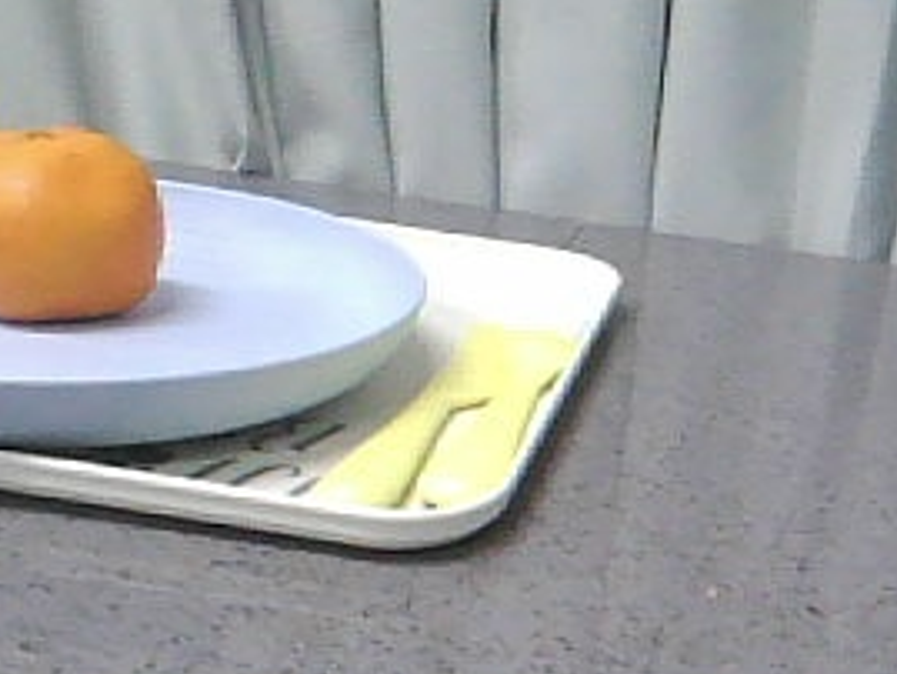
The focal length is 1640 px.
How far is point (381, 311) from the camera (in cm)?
55.1
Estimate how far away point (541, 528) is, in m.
0.459
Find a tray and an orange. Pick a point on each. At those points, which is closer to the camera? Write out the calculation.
Tray: pixel (238, 478), depth ≈ 45.6 cm
Orange: pixel (45, 228), depth ≈ 50.6 cm
Depths: 45.6 < 50.6
Closer: tray
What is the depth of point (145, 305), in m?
0.564
